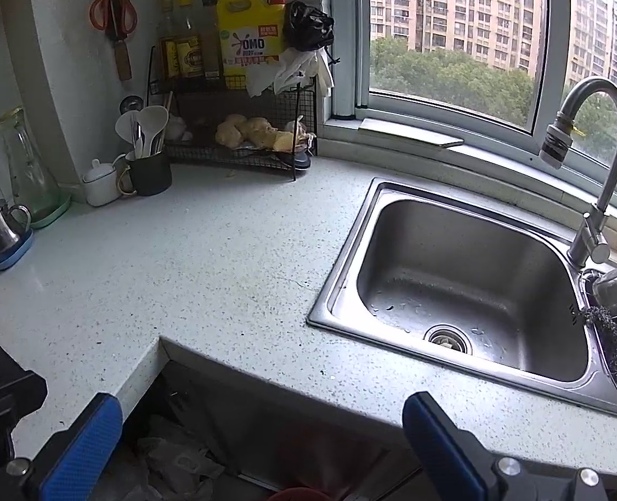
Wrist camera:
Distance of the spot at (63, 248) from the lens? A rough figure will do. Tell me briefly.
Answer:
501 millimetres or so.
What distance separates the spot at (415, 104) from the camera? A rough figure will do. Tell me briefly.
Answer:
I'd estimate 735 millimetres.
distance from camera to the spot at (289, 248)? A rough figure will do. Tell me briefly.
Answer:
Depth: 500 millimetres.
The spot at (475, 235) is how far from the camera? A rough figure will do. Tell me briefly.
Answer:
Depth: 640 millimetres.
